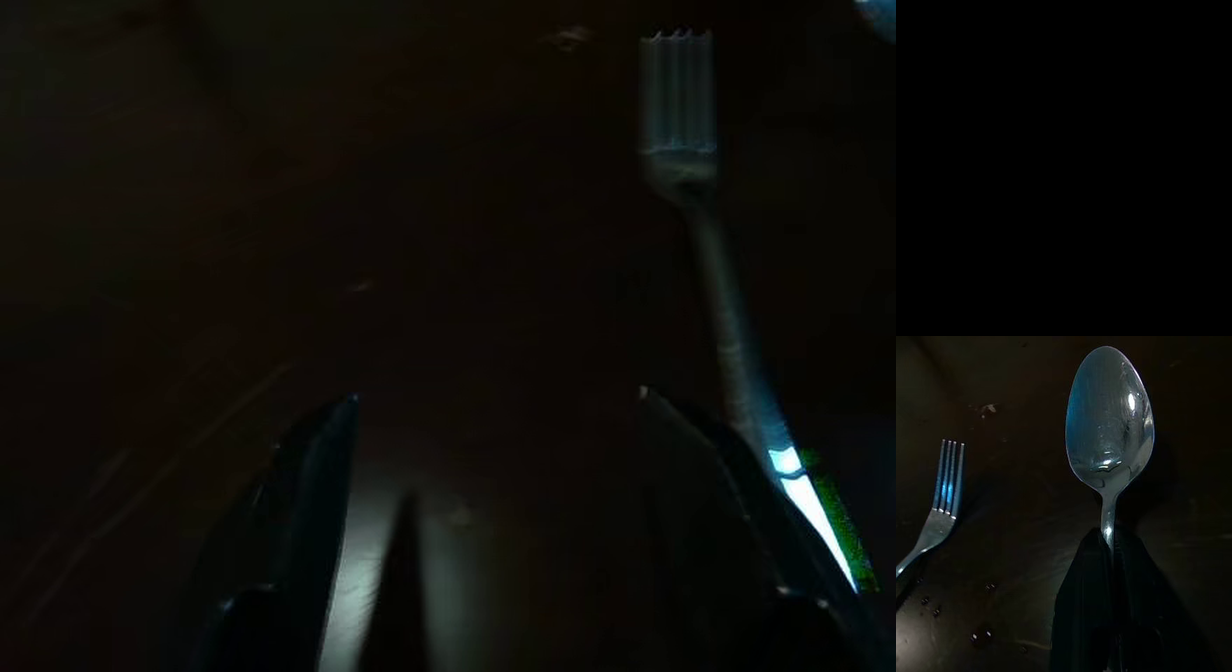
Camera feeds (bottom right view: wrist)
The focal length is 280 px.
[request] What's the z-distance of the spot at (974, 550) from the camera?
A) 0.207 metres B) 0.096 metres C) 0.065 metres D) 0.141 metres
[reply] D)
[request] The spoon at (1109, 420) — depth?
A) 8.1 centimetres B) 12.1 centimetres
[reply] B)
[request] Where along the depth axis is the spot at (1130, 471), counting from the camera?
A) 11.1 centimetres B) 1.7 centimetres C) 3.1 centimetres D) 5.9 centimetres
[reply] A)
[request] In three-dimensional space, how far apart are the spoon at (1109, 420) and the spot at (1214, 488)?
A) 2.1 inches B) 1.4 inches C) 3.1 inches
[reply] A)
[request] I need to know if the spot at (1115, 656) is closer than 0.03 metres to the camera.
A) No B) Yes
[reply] A)
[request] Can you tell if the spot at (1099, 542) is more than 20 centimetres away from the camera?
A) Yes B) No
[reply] B)
